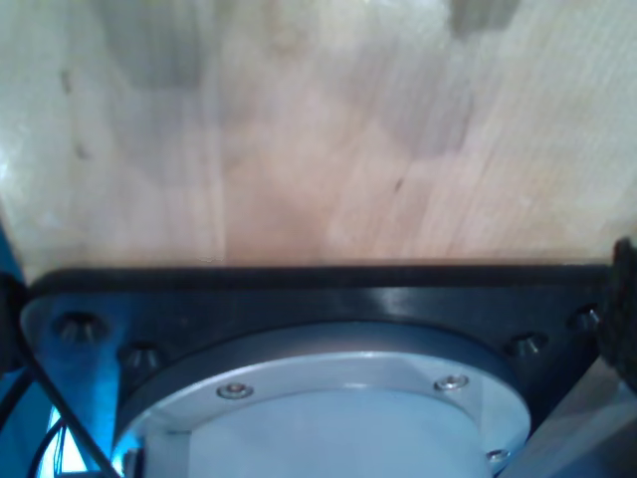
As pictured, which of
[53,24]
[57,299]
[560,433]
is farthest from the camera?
[560,433]

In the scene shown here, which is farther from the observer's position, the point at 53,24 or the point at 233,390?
the point at 233,390

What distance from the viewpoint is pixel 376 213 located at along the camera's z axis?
0.125 meters

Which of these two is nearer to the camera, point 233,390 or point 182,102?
point 182,102

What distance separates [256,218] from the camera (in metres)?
0.123

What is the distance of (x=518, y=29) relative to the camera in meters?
0.096

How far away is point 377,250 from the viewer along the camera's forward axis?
5.27 inches

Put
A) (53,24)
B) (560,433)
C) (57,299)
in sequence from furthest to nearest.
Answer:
(560,433), (57,299), (53,24)

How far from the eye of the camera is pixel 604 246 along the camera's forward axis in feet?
0.460

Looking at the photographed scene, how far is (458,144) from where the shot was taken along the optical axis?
0.370 feet

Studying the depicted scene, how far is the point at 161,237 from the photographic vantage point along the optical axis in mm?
124

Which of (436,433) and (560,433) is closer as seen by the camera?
(436,433)

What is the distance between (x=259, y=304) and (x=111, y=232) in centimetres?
3.5

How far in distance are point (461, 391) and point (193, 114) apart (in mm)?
100

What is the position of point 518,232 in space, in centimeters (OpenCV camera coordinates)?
(4.4, -0.2, 13.3)

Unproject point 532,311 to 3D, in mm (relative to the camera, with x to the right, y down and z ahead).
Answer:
(52, 16, 146)

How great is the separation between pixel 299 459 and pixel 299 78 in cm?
8.2

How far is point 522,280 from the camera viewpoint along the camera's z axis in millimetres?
140

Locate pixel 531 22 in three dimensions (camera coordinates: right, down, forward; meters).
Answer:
(0.034, -0.034, 0.096)

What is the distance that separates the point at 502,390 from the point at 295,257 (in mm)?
69

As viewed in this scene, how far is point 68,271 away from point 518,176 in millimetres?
95

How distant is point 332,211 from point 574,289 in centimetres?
6.2

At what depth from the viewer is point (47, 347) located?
13.8 centimetres
